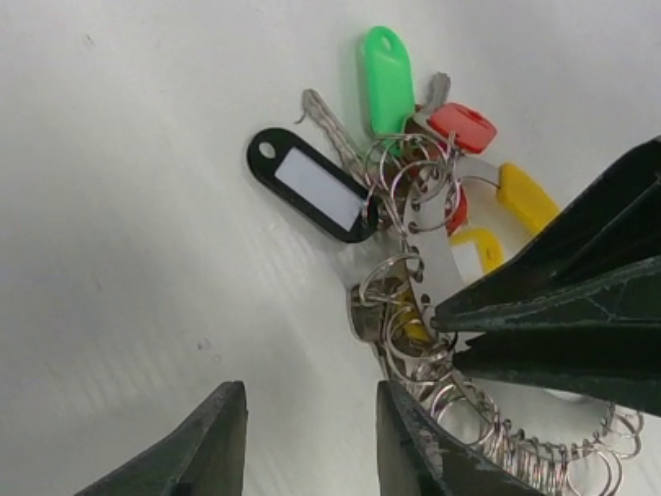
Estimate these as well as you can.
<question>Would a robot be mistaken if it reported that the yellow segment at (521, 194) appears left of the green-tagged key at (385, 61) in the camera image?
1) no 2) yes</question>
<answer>2) yes</answer>
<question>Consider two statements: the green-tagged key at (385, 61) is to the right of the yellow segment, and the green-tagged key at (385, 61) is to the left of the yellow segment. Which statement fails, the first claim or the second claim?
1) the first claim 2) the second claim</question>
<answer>1) the first claim</answer>
